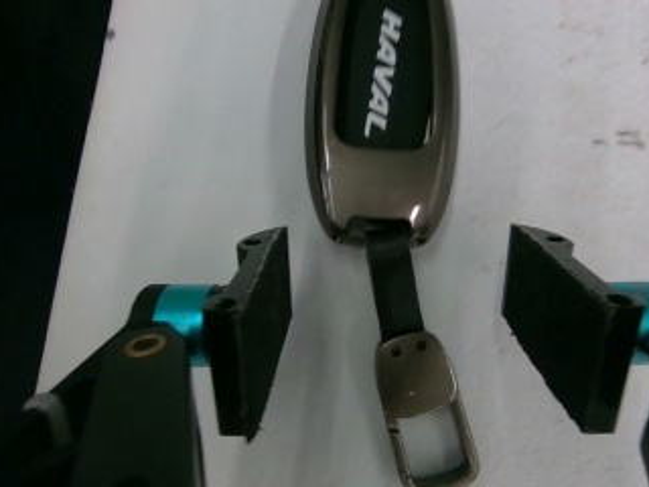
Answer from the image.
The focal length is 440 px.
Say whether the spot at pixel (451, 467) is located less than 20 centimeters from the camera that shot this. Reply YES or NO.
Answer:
YES
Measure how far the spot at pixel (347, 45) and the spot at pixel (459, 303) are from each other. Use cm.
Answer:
7.8
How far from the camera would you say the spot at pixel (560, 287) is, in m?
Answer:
0.077
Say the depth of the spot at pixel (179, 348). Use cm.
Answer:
6.6
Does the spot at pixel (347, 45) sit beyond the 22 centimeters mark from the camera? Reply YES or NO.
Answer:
NO
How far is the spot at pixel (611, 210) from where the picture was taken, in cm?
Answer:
12.5
